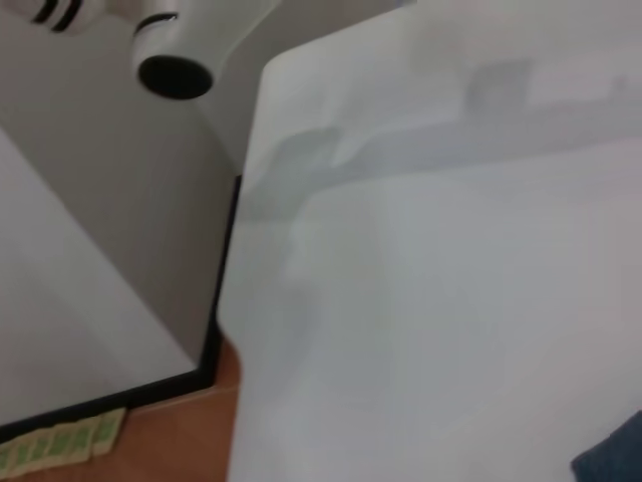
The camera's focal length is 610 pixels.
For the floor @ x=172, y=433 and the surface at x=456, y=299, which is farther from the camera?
floor @ x=172, y=433
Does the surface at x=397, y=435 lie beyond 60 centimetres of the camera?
Nope.
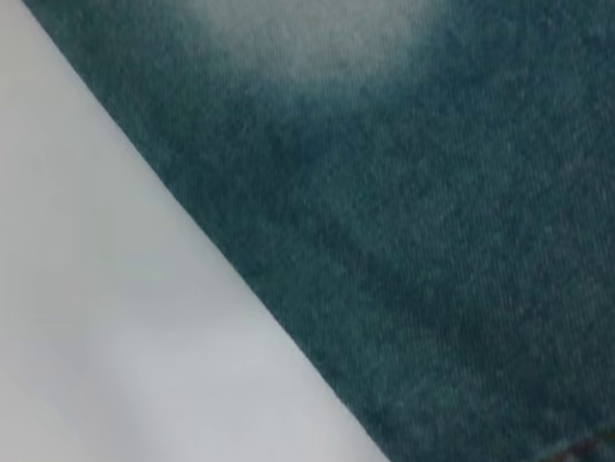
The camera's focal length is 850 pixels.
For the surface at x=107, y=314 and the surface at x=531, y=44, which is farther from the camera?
surface at x=107, y=314
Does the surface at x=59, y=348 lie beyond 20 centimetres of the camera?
Yep.
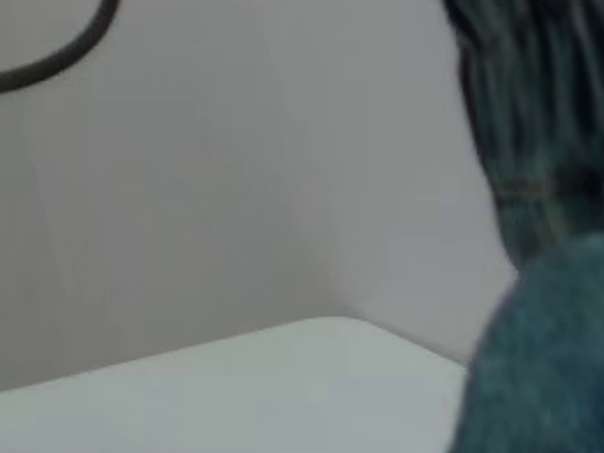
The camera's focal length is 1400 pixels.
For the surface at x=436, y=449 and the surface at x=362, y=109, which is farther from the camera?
surface at x=362, y=109
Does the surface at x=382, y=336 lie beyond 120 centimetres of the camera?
Nope.
